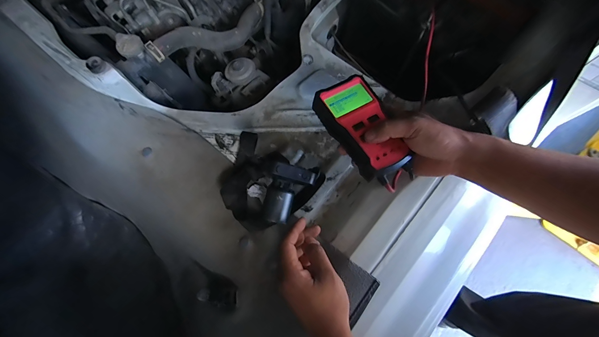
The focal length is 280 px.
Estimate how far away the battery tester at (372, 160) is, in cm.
38.0
